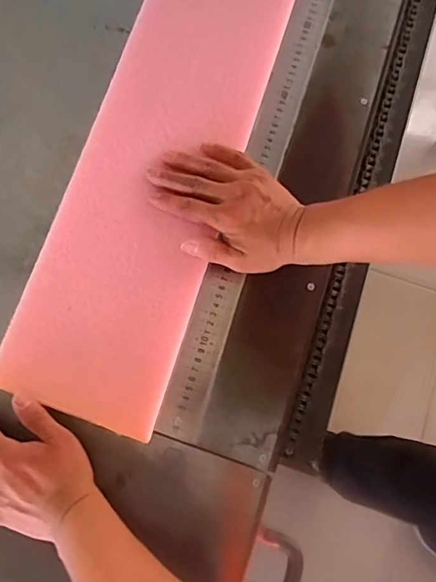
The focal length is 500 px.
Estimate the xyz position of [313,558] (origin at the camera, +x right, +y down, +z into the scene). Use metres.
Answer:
(0.219, 0.629, 1.214)

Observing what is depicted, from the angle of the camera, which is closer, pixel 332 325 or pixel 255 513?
pixel 255 513

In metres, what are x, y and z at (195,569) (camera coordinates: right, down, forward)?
(-0.022, 0.252, 0.456)

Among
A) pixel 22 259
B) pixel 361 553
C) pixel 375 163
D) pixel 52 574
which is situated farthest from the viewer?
pixel 361 553

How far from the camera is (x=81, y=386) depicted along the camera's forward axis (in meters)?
0.46

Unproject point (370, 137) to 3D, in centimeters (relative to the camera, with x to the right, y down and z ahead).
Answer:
(17.2, -17.6, 58.6)

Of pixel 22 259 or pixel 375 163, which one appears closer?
pixel 22 259

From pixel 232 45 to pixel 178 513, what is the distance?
0.50m

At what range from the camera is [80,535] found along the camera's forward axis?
0.40 meters

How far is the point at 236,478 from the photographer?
1.610ft

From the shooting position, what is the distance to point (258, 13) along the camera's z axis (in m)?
0.58

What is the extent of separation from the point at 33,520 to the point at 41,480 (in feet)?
0.12

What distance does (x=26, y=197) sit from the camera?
1.757 ft

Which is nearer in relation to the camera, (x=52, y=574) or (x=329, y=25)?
(x=52, y=574)

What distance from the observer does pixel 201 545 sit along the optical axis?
466 mm

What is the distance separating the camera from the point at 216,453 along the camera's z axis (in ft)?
1.62

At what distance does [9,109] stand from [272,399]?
0.43m

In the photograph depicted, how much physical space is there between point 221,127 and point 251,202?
0.12 metres

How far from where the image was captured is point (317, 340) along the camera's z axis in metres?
0.53

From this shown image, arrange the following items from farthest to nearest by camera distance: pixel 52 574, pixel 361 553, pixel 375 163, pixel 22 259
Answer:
pixel 361 553 → pixel 375 163 → pixel 22 259 → pixel 52 574

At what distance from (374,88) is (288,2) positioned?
145 millimetres

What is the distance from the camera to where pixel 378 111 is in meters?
0.59

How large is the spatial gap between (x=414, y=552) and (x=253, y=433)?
0.96m
